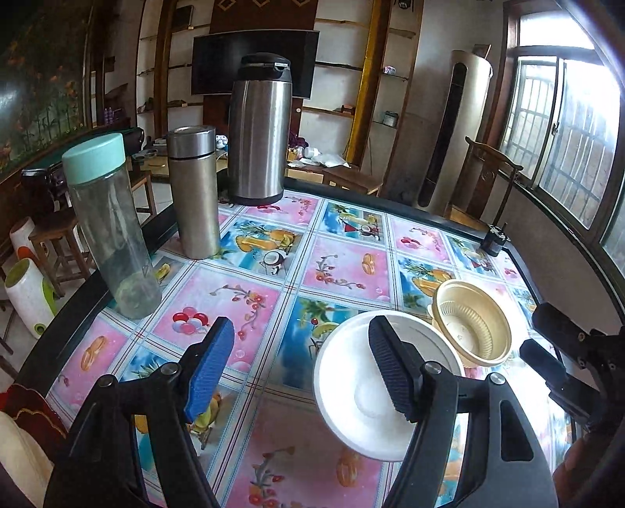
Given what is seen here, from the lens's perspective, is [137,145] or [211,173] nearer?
[211,173]

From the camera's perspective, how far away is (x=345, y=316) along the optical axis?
0.290 metres

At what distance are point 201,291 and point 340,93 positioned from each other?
220.9 centimetres

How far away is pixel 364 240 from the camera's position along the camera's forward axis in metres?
0.428

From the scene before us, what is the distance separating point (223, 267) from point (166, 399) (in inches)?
11.17

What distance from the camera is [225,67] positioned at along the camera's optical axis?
169.3 centimetres

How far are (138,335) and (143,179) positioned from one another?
4.733ft

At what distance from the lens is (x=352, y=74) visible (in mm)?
1671

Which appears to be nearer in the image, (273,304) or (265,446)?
(265,446)

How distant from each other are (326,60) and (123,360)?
7.821 ft

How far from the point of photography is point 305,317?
0.927ft

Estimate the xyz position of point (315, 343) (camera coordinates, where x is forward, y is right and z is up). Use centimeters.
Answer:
(25.6, 1.7, -9.7)

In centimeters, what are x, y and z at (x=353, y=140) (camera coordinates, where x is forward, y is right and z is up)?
(201.3, 49.7, 107.5)

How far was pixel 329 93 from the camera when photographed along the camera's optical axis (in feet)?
6.025

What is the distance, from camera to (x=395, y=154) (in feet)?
6.353

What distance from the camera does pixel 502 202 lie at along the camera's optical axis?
116.8 centimetres

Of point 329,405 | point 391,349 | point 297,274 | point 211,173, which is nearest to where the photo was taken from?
point 391,349

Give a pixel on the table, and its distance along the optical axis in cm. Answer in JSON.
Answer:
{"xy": [274, 449], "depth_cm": 16.0}
